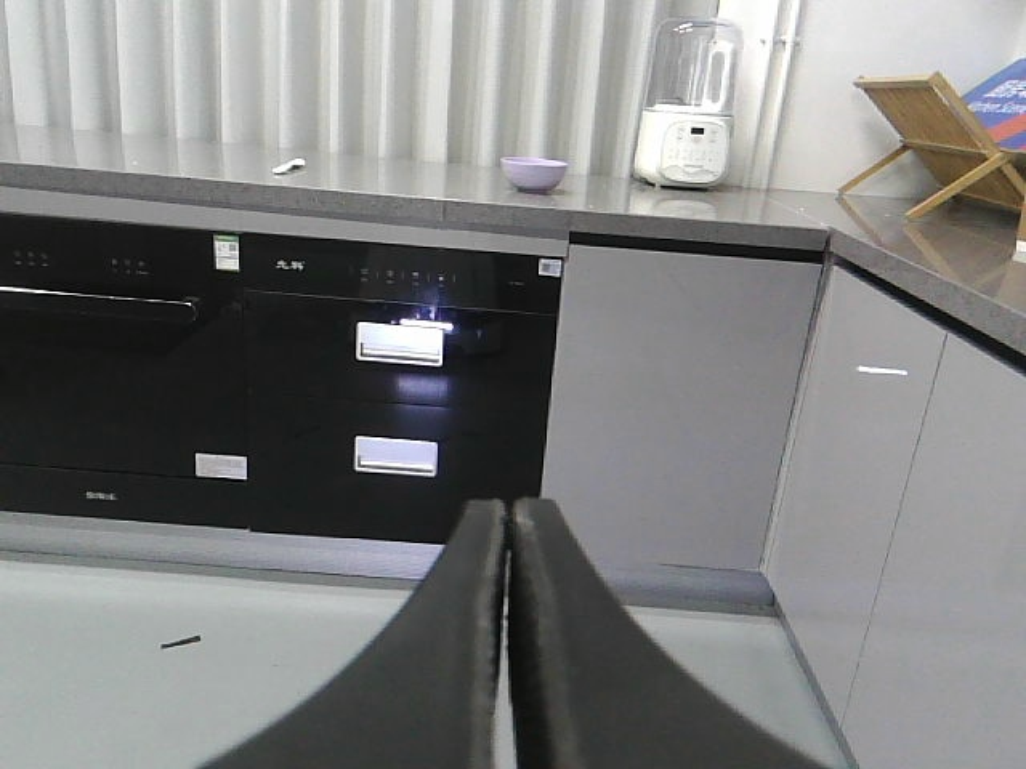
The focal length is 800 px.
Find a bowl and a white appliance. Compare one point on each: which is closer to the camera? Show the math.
Bowl: at (533, 175), depth ≈ 153.4 cm
White appliance: at (685, 127), depth ≈ 176.1 cm
Depths: 153.4 < 176.1
Answer: bowl
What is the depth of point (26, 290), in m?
1.473
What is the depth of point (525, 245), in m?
1.441
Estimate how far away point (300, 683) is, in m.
1.416
